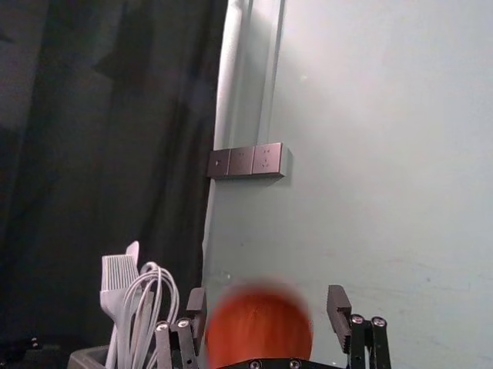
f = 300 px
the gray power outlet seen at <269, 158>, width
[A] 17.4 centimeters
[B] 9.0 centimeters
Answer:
B
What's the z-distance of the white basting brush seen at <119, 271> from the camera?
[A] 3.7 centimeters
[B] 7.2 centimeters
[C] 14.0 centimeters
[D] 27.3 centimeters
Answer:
D
